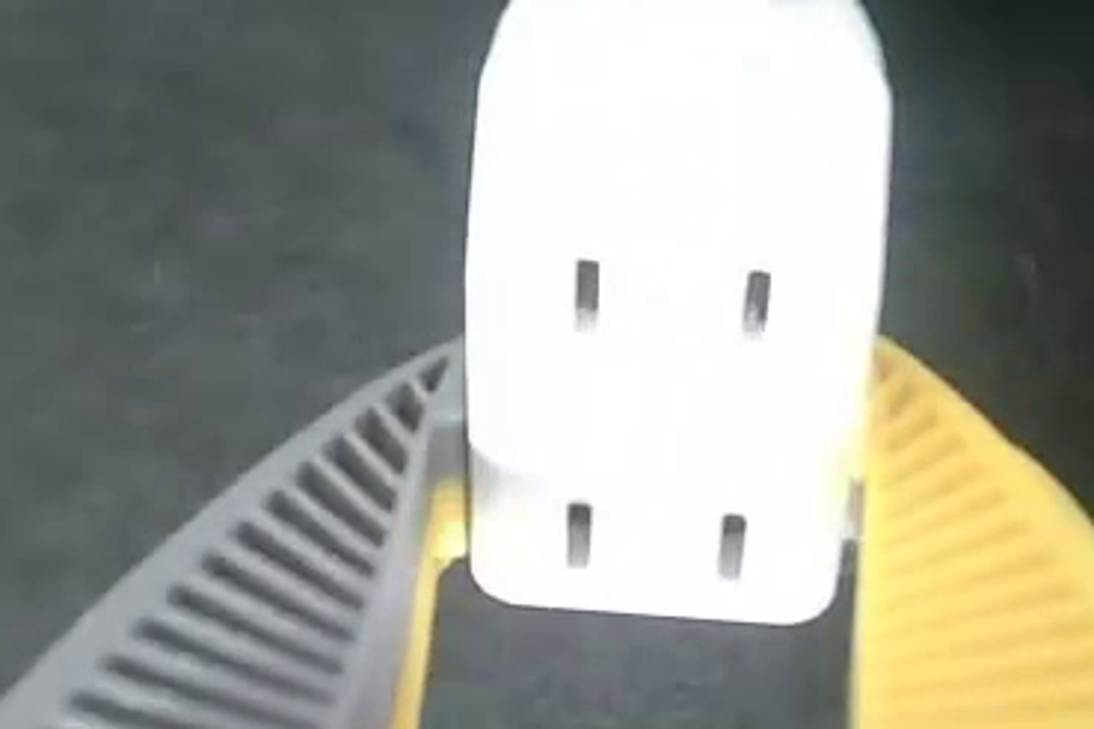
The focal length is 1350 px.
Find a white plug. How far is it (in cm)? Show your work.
Location: (683, 108)
Edges: (470, 240), (882, 265)
Size in the image = √((882 - 470)² + (265 - 240)²) = 413 px
Physical size ≈ 3.4 cm
Distance from the camera = focal length × physical size / size in the image = 1350 × 3.4 / 413 = 11.1 cm
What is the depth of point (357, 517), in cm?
10.1
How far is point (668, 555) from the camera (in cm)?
12.1
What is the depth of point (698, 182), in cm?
10.9
